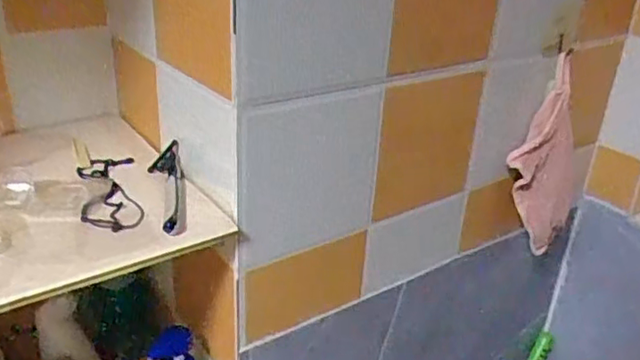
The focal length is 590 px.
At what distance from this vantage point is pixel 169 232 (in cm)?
46.9

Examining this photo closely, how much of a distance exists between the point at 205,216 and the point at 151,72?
0.169m

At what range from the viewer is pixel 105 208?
0.492m

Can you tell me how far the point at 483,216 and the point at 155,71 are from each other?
428 mm

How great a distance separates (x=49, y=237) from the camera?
1.496 feet

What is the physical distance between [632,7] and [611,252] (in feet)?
1.231

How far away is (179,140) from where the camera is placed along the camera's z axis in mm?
559

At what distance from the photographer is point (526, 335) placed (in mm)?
977

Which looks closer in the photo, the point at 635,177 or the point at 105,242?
the point at 105,242

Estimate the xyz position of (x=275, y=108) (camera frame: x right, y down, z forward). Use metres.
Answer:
(-0.036, -0.058, 0.479)

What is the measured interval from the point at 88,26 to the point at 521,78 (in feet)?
1.593

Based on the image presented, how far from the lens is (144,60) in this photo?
587mm

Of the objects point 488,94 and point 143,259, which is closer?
point 143,259

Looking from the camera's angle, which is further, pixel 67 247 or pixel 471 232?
pixel 471 232

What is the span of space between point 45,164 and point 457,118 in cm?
44.6

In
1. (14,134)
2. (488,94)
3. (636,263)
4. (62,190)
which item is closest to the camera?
(62,190)

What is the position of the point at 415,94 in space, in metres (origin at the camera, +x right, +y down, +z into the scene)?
(0.097, -0.086, 0.599)

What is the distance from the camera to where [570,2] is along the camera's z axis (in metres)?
0.720

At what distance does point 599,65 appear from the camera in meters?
0.795

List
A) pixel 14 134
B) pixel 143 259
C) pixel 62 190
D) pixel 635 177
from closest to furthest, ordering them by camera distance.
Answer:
pixel 143 259 → pixel 62 190 → pixel 14 134 → pixel 635 177

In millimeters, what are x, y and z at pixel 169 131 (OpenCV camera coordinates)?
(-144, -47, 570)

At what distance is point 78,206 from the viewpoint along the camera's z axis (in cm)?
49.0

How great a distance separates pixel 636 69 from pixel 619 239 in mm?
266
